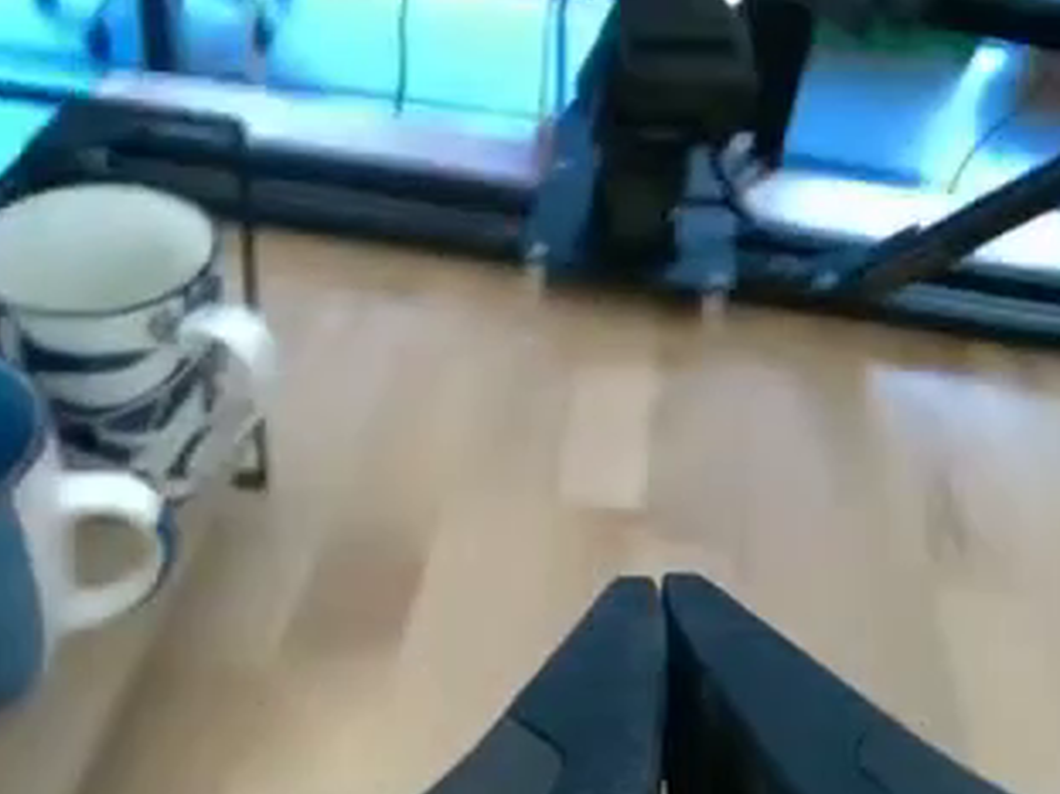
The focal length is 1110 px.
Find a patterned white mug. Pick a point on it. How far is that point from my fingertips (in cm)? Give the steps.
Where the fingertips would meet: at (651, 616), depth ≈ 11.0 cm
Patterned white mug: at (110, 315), depth ≈ 35.7 cm
Forward = object depth − fingertip depth = 35.7 − 11.0 = 24.7 cm
Right of the fingertips ≈ -15.2 cm
Down from the fingertips ≈ -5.4 cm
Distance = √(forward² + right² + down²) = √(24.7² + (-15.2)² + (-5.4)²) = 29.5 cm
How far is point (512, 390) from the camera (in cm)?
58.5
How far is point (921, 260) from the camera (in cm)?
63.9
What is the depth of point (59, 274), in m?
0.37
